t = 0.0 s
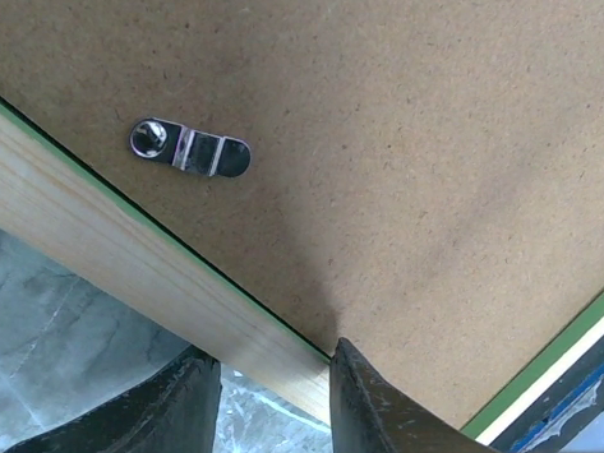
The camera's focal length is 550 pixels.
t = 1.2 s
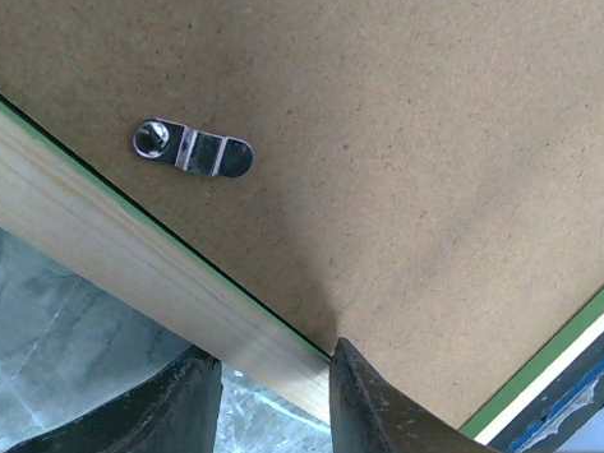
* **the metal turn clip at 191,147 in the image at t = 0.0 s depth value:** 0.11 m
